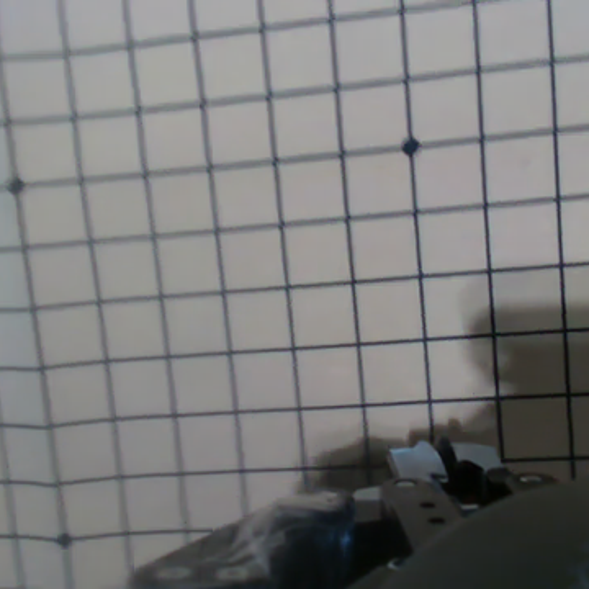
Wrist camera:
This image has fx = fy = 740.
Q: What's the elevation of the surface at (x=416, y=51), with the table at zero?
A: 0.0 centimeters
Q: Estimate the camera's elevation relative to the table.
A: 26.1 centimeters
